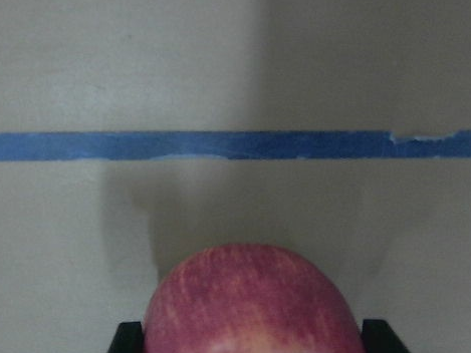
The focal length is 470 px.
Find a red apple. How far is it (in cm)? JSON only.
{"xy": [250, 331], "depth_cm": 12.8}
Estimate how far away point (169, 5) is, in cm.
15.3
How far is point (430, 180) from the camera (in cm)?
17.7
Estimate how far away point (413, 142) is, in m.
0.172
